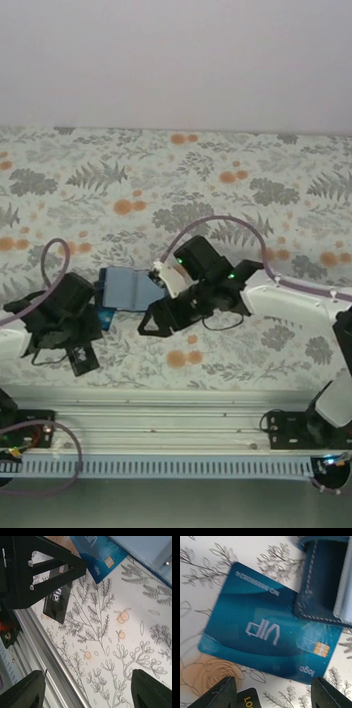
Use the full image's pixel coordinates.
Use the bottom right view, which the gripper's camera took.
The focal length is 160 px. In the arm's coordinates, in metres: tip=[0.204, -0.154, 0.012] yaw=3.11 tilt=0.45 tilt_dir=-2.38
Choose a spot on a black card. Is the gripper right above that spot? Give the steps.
Black card: at (249, 706)
Spot straight below the gripper: (269, 678)
Error right in the picture ~ -0.013 m
Error up in the picture ~ -0.016 m
Picture right, in the arm's axes = (cos(yaw), sin(yaw)) = (cos(3.11), sin(3.11)) = (-1.000, 0.032)
Picture up, in the arm's axes = (-sin(yaw), cos(yaw)) = (-0.032, -1.000)
Move = error right * picture right + error up * picture up = -0.013 * (-1.000, 0.032) + (-0.016) * (-0.032, -1.000) = (0.014, 0.016) m
Goal = tip + move = (0.204, -0.154) + (0.014, 0.016) = (0.218, -0.138) m
Length of the move = sqrt(0.014**2 + 0.016**2) = 0.021 m
Lined up (within 0.02 m)? 0.021 >= 0.02, so no
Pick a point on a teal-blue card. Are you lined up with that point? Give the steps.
Teal-blue card: at (269, 634)
Spot straight below the gripper: (269, 678)
Error right in the picture ~ 0.001 m
Error up in the picture ~ 0.028 m
Picture right, in the arm's axes = (cos(yaw), sin(yaw)) = (cos(3.11), sin(3.11)) = (-1.000, 0.032)
Picture up, in the arm's axes = (-sin(yaw), cos(yaw)) = (-0.032, -1.000)
Move = error right * picture right + error up * picture up = 0.001 * (-1.000, 0.032) + 0.028 * (-0.032, -1.000) = (-0.002, -0.028) m
Goal = tip + move = (0.204, -0.154) + (-0.002, -0.028) = (0.202, -0.182) m
Length of the move = sqrt((-0.002)**2 + (-0.028)**2) = 0.028 m
Lined up (within 0.02 m)? 0.028 >= 0.02, so no
